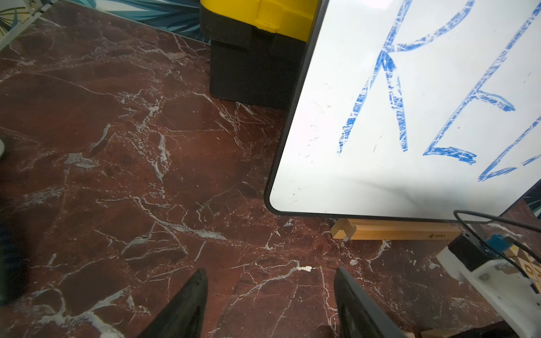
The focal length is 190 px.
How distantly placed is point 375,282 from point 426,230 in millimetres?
97

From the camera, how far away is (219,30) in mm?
229

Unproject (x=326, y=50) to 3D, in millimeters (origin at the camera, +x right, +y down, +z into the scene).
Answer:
(39, -78, 134)

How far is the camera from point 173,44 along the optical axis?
366mm

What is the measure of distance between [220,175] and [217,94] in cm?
14.1

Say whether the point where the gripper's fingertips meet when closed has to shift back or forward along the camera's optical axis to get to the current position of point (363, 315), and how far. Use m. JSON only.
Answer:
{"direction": "back", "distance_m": 0.030}

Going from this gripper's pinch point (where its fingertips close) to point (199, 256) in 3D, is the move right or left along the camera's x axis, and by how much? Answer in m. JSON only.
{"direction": "left", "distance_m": 0.080}

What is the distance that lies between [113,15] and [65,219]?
0.363 m

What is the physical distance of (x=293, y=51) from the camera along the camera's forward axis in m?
0.260

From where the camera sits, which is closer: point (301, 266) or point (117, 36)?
point (301, 266)

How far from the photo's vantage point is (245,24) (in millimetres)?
226

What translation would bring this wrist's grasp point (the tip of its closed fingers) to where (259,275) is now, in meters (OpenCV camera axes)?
(-0.013, 0.067, 0.126)

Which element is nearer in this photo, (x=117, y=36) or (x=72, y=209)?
(x=72, y=209)

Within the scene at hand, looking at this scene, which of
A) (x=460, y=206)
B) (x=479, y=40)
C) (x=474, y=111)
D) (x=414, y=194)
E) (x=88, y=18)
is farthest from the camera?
(x=88, y=18)

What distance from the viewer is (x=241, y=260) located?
223 millimetres

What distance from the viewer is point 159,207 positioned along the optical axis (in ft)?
0.730

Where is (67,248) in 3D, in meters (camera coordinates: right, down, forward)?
(-0.194, 0.072, 0.180)

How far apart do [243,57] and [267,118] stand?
0.108 metres

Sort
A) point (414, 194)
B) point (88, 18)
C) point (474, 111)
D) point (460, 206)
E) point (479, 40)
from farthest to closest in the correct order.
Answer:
point (88, 18) → point (460, 206) → point (414, 194) → point (474, 111) → point (479, 40)

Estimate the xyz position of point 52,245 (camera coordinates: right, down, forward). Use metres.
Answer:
(-0.205, 0.068, 0.178)

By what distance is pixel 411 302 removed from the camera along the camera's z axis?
10.52 inches

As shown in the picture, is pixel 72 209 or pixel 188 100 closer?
pixel 72 209

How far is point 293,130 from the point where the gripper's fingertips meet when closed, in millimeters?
106

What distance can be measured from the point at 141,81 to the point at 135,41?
0.322 feet

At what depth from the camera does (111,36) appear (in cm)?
32.6

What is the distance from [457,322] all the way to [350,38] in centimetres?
39.4

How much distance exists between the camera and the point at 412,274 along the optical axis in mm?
290
